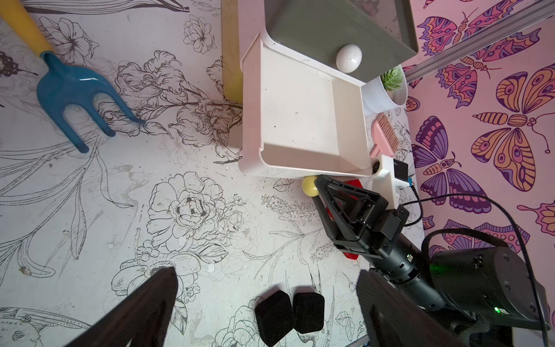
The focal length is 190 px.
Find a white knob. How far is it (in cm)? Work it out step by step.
Location: (349, 57)
Opposite edges: (337, 54), (360, 62)
Span in the image = sqrt((360 - 337)^2 + (62 - 54)^2) = 24 px
Physical span ≈ 2.9 cm
Depth = focal length * physical span / span in the image = 190 * 2.9 / 24 = 23.0 cm
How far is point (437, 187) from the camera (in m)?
0.676
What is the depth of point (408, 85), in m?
0.780
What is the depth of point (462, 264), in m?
0.200
